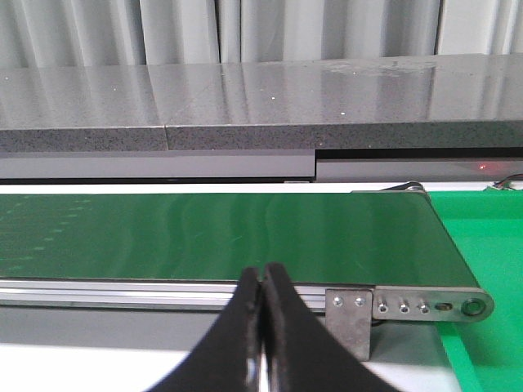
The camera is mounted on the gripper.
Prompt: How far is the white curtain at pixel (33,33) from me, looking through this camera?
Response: Roughly 1.201 m

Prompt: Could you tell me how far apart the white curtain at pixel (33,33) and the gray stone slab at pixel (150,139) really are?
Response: Roughly 0.871 m

